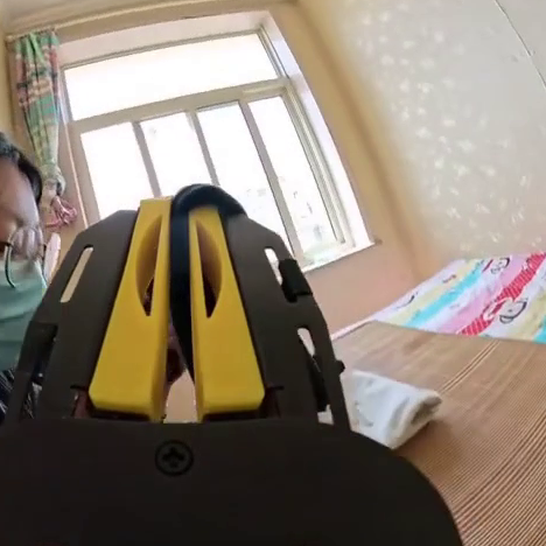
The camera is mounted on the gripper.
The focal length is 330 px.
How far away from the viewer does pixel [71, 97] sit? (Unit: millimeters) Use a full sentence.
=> Pixel [71, 97] is at a depth of 1923 millimeters.
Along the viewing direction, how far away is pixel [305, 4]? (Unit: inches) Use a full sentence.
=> From the viewpoint of this photo, pixel [305, 4] is 87.2 inches away.
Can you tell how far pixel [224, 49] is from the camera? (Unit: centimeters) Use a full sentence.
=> The depth of pixel [224, 49] is 234.7 centimeters.
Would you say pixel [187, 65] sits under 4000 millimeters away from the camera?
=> Yes
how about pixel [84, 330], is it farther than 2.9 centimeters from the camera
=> Yes
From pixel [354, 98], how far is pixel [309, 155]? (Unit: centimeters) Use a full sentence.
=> distance from pixel [354, 98] to pixel [309, 155] is roughly 57.1 centimeters
